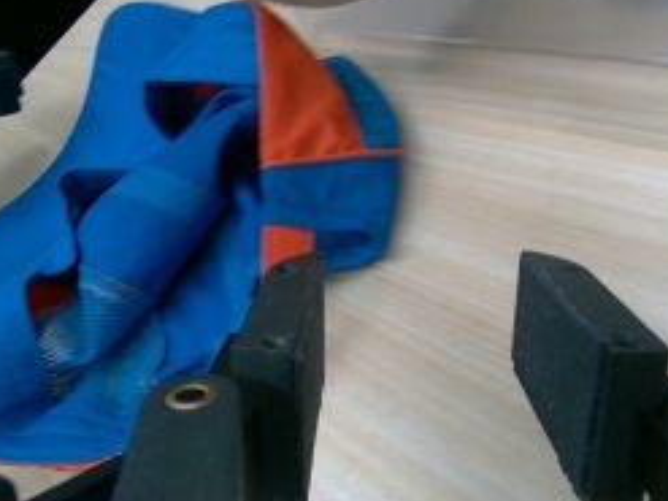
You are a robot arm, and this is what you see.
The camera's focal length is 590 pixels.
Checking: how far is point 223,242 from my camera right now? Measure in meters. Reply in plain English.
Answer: From the viewpoint of this photo, point 223,242 is 0.231 meters away.
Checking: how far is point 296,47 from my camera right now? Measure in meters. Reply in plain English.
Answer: From the viewpoint of this photo, point 296,47 is 0.207 meters away.
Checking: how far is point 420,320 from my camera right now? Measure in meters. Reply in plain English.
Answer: From the viewpoint of this photo, point 420,320 is 0.173 meters away.
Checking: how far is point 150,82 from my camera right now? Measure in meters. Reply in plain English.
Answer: From the viewpoint of this photo, point 150,82 is 0.249 meters away.
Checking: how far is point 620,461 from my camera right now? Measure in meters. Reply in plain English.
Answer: From the viewpoint of this photo, point 620,461 is 0.072 meters away.
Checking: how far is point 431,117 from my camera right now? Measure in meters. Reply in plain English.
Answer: From the viewpoint of this photo, point 431,117 is 0.218 meters away.
